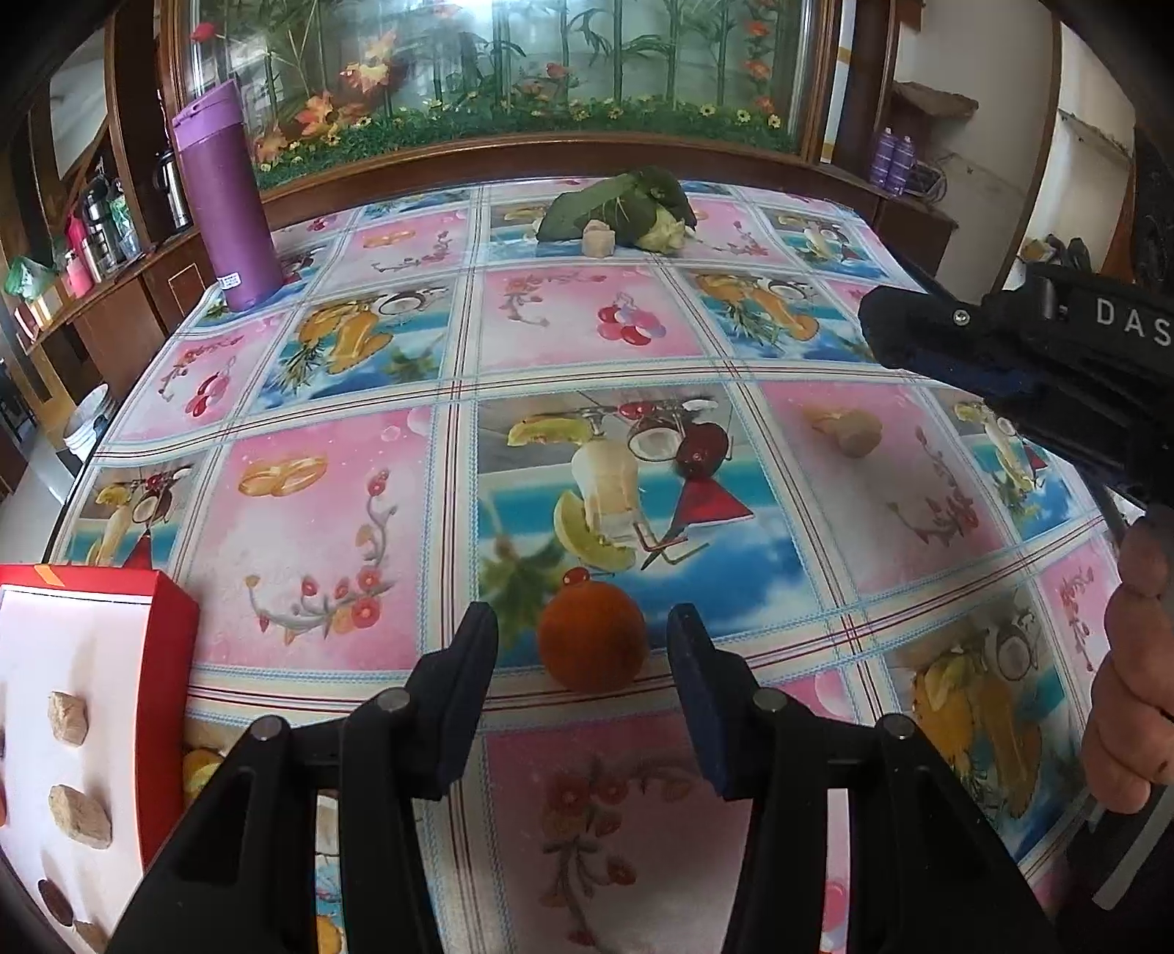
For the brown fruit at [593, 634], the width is 0.03m.
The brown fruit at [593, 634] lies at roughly 0.12m from the camera.
